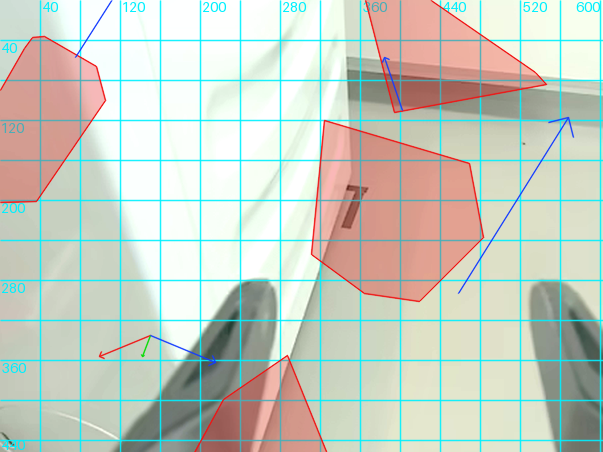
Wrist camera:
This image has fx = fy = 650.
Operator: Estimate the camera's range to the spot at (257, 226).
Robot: 49 centimetres
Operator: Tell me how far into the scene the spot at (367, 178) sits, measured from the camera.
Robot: 87 centimetres
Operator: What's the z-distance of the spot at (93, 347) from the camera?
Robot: 38 centimetres
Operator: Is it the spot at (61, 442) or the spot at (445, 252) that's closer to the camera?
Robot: The spot at (61, 442)
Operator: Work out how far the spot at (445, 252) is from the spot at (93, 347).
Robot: 47 centimetres
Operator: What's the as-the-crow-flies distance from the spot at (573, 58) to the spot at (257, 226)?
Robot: 57 centimetres
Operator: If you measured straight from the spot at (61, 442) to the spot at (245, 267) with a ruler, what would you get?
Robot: 18 centimetres
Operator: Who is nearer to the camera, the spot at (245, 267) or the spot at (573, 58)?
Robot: The spot at (245, 267)
